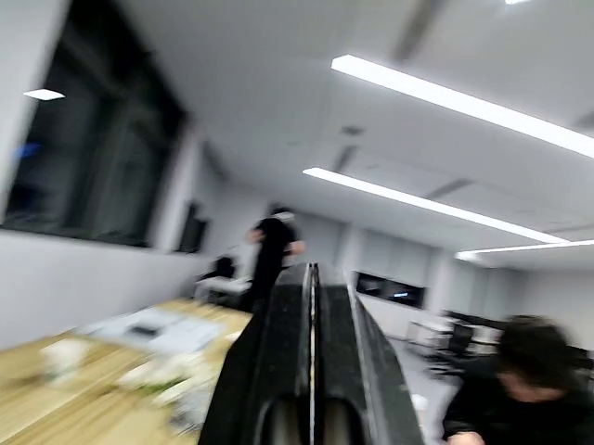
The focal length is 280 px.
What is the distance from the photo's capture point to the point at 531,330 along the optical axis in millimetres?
815

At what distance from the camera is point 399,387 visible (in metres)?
0.056

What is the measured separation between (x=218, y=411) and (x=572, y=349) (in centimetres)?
110.0

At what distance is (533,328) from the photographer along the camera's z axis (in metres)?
0.815

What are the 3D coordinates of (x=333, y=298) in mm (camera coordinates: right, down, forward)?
(7, 13, 69)

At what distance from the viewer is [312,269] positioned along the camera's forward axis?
0.276 feet

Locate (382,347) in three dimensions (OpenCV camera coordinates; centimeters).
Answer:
(1.7, 2.2, 6.1)

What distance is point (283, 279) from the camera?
0.077m

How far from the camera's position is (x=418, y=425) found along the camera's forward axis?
0.169 ft

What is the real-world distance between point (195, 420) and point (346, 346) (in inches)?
26.57

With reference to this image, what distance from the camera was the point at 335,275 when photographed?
78 mm

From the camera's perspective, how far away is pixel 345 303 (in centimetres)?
6.7

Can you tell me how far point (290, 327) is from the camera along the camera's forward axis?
6.3 centimetres

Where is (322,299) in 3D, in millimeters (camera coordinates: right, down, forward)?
(4, 14, 69)

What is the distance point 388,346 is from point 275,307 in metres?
0.027
